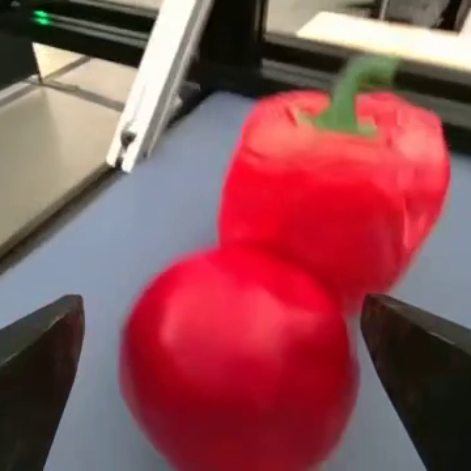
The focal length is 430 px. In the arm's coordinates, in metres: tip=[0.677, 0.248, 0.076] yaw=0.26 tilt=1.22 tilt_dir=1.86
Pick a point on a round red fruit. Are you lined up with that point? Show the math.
Round red fruit: pixel (238, 353)
Where the gripper would land if lowered vertically: (221, 311)
Gap right in the image ≈ 0.003 m
Gap up in the image ≈ -0.016 m
Image right, in the arm's axes = (cos(yaw), sin(yaw)) = (cos(0.26), sin(0.26)) = (0.966, 0.257)
Image up, in the arm's axes = (-sin(yaw), cos(yaw)) = (-0.257, 0.966)
Move = gap right × image right + gap up × image up = 0.003 × (0.966, 0.257) + (-0.016) × (-0.257, 0.966) = (0.007, -0.015) m
Target = tip + move = (0.677, 0.248) + (0.007, -0.015) = (0.684, 0.233) m
Length of the move = √(0.007² + (-0.015)²) = 0.017 m
Lined up (within 0.02 m)? 0.017 < 0.02, so yes
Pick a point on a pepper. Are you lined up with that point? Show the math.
Pepper: pixel (344, 183)
Where the gripper would land if lowered vertically: (221, 311)
Gap right in the image ≈ 0.033 m
Gap up in the image ≈ 0.024 m
Image right, in the arm's axes = (cos(yaw), sin(yaw)) = (cos(0.26), sin(0.26)) = (0.966, 0.257)
Image up, in the arm's axes = (-sin(yaw), cos(yaw)) = (-0.257, 0.966)
Move = gap right × image right + gap up × image up = 0.033 × (0.966, 0.257) + 0.024 × (-0.257, 0.966) = (0.026, 0.032) m
Target = tip + move = (0.677, 0.248) + (0.026, 0.032) = (0.703, 0.280) m
Length of the move = √(0.026² + 0.032²) = 0.041 m
Lined up (within 0.02 m)? 0.041 ≥ 0.02, so no
